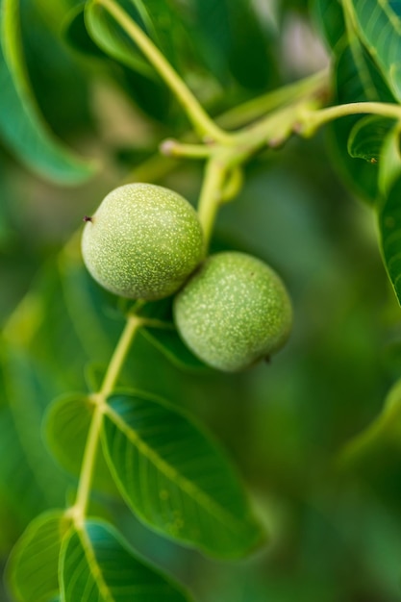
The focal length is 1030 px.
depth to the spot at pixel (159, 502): 37.8 centimeters
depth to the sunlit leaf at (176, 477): 38.6 centimeters
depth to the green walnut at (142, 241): 34.1 centimeters
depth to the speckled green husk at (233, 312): 35.4 centimeters
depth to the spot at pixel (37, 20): 50.1 centimeters
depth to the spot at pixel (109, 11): 39.3 centimeters
